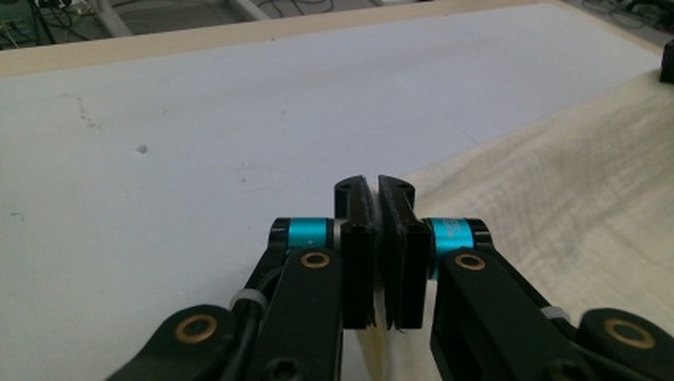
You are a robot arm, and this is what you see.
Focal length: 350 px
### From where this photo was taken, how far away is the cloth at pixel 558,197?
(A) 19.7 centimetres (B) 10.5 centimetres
A

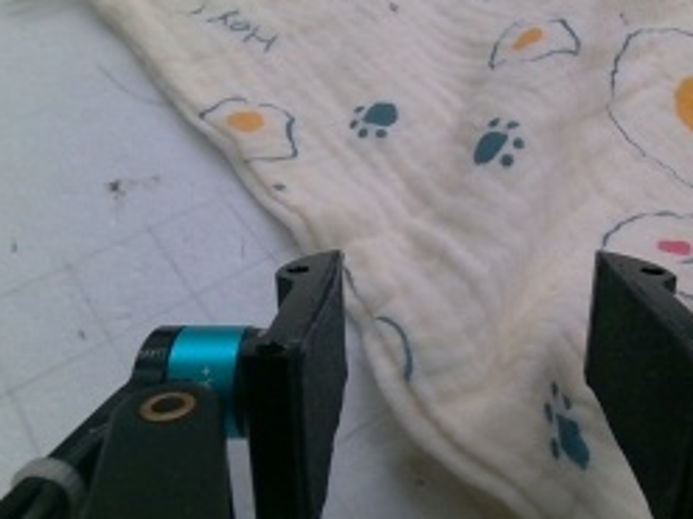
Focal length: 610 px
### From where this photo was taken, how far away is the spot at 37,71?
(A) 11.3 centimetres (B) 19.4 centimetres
B

